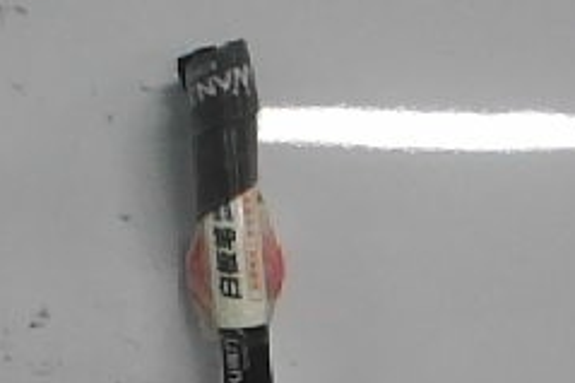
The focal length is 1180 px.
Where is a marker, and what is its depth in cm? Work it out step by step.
Pixel: (236, 254)
Edges: (188, 279), (282, 275)
Apparent span = √((282 − 188)² + (279 − 275)²) = 94 px
Actual span ≈ 2.8 cm
Depth = focal length × actual span / apparent span = 1180 × 2.8 / 94 = 35.1 cm
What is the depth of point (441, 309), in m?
0.36
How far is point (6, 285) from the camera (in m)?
0.36
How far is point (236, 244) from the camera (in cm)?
33.2
